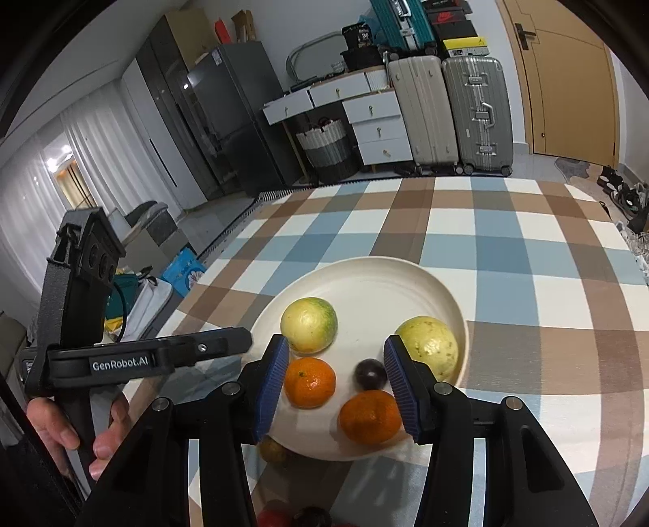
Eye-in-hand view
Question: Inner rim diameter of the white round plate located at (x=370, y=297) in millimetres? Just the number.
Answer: 185

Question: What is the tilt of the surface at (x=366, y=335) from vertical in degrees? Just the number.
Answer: 88

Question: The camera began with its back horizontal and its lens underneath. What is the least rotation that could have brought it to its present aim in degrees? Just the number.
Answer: 55

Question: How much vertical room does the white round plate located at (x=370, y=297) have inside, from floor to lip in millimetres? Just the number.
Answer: 22

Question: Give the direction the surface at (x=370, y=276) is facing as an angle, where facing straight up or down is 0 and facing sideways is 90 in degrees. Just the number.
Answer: 33

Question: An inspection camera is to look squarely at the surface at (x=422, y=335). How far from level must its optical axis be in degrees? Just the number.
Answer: 84

